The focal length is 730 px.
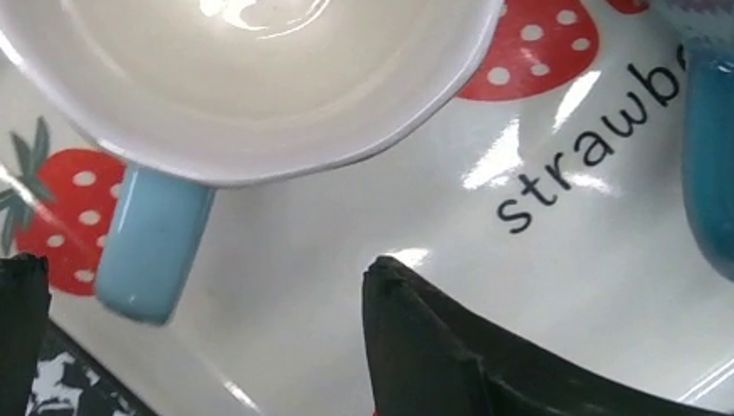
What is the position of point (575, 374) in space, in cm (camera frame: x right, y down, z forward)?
(2.3, 1.9, 9.0)

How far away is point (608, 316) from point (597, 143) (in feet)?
0.182

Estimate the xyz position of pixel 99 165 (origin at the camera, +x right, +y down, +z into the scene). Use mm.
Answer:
(-83, -13, 215)

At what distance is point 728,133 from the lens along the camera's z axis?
19.4cm

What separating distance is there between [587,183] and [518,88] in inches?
1.43

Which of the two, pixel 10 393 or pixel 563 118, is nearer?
pixel 10 393

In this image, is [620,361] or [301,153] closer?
[301,153]

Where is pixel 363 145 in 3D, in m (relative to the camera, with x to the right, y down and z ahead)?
(-0.001, -0.009, 0.105)

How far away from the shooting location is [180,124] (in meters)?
0.108

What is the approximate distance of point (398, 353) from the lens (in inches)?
4.79

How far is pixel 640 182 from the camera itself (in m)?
0.235

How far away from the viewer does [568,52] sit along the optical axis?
0.731 ft

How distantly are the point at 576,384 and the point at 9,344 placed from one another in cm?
9.0

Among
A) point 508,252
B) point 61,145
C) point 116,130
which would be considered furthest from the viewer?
point 508,252

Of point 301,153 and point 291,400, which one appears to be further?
point 291,400

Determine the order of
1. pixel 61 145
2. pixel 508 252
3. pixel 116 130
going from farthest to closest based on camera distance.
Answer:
pixel 508 252 → pixel 61 145 → pixel 116 130

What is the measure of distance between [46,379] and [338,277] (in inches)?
4.20

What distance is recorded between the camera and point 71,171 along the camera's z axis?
0.705ft

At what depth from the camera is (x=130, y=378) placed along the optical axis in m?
0.223

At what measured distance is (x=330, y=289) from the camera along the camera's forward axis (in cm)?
23.4

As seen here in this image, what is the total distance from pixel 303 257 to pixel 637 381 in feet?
0.375

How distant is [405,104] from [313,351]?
5.84 inches

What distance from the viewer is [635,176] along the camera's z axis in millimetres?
234
